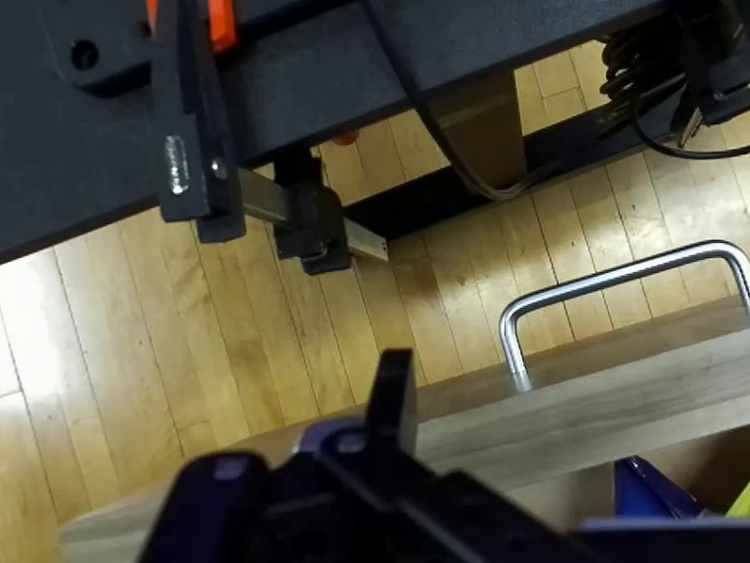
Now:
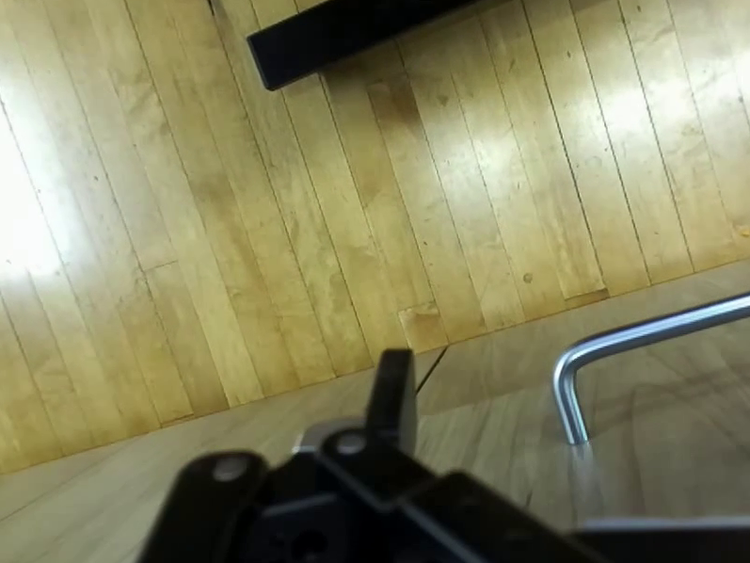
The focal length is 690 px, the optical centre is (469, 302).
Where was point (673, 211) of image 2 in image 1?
hidden
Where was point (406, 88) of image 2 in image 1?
[428, 269]
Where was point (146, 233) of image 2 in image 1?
[182, 394]
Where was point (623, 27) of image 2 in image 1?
[620, 222]
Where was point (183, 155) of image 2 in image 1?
[222, 324]
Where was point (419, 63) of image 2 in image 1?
[440, 248]
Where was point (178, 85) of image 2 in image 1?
[222, 261]
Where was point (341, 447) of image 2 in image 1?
on the gripper
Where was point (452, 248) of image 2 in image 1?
hidden
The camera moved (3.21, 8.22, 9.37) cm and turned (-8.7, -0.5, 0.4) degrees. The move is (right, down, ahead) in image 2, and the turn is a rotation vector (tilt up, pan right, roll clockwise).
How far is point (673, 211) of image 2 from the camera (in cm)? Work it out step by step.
Match in image 1: hidden, so can't triangulate
Estimated depth ≈ 91.1 cm
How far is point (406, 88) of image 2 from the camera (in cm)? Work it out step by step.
Match in image 1: (428, 269)
Lens distortion: small
Corrected for the turn = (428, 269) rotated by (8.7, 0.5, -0.4) degrees = (433, 163)
Parallax in y = 163 - 88 = 75 px
Pixels from centre = 163 - 302 = -139 px
Depth = (focal length * move down - pixels from centre * move ahead) / parallax = (690 * 8.22 - (-139) * 9.37) / 75 = (5671.8 - (-1302.43)) / 75 = 6974.23 / 75 = 93.0 cm
